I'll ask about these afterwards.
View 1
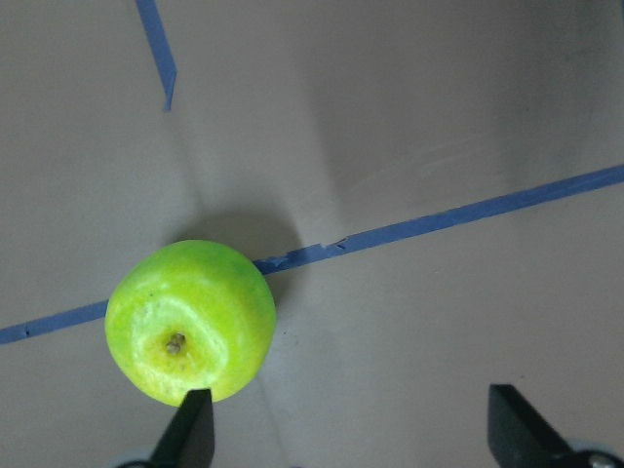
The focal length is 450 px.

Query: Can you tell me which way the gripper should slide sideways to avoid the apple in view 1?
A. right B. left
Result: A
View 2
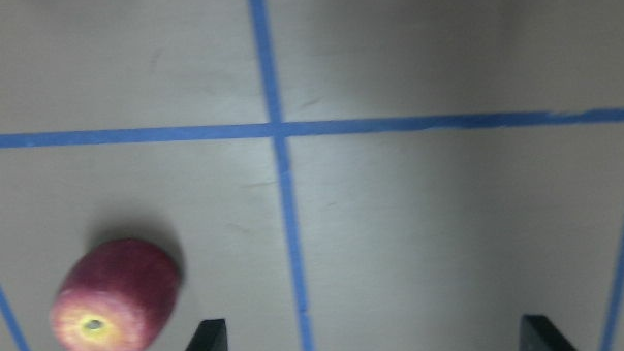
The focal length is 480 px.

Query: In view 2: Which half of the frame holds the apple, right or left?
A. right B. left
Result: B
